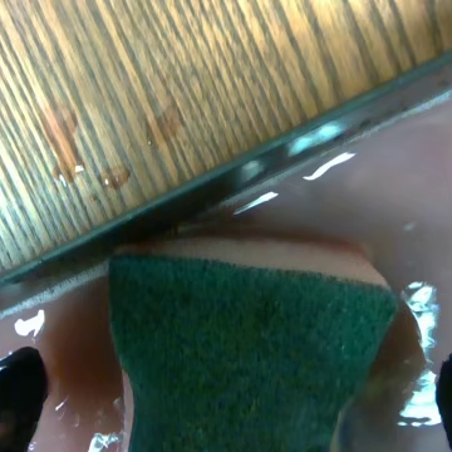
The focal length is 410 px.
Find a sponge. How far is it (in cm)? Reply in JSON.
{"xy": [247, 340], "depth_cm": 7.7}
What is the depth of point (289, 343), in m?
0.08
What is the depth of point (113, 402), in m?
0.10
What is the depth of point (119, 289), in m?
0.08
